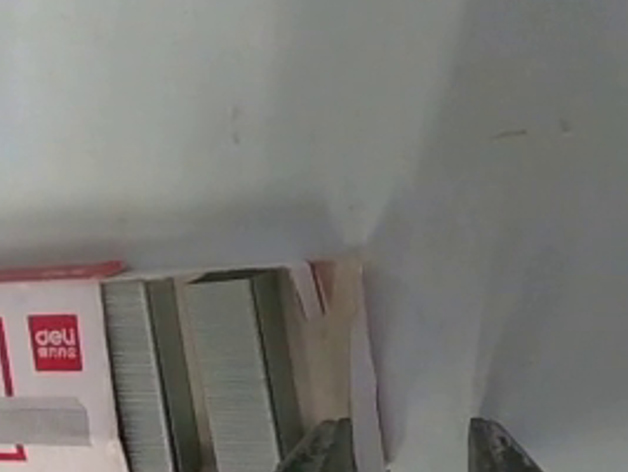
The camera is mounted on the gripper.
What's the distance to point (x=234, y=92) from the camera position?
[A] 15.6 cm
[B] 28.7 cm
[A] 15.6 cm
How far from point (x=473, y=17) is point (x=266, y=383)?
[A] 6.7 cm
[B] 12.6 cm
[C] 1.9 cm
[D] 3.6 cm
[A] 6.7 cm
Tell me the distance from the camera to point (x=266, y=383).
[A] 28.9 cm
[B] 15.4 cm
[C] 54.3 cm
[D] 8.2 cm
[B] 15.4 cm
what is distance of point (x=610, y=48) to the camera
[A] 13.2 cm
[B] 24.9 cm
[C] 47.1 cm
[D] 7.0 cm
[A] 13.2 cm
How far apart, point to point, are point (x=610, y=48) and point (x=234, y=92)?
[A] 3.5 cm
[B] 6.0 cm
[B] 6.0 cm
Depth reading at point (x=455, y=85)?
[A] 1.5 cm
[B] 14.2 cm
[C] 6.7 cm
[D] 3.2 cm
[B] 14.2 cm
